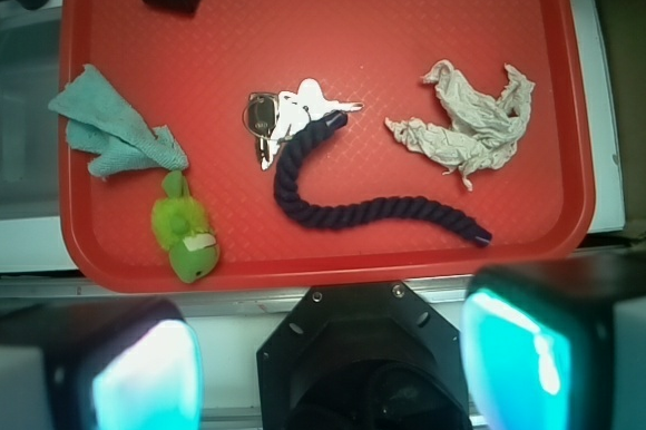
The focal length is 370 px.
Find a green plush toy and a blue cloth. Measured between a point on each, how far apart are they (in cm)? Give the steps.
Green plush toy: pixel (184, 230), depth ≈ 25.1 cm
Blue cloth: pixel (114, 130), depth ≈ 25.4 cm
Difference in the image plane ≈ 8.7 cm
Depth difference = 25.4 − 25.1 = 0.3 cm
Total distance = √(difference in the image plane² + depth difference²) = √(8.7² + 0.3²) = 8.7 cm
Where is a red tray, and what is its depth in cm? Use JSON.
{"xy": [330, 28], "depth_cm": 28.1}
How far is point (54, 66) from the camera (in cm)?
28.7
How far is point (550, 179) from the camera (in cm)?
27.9
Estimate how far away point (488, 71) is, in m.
0.281
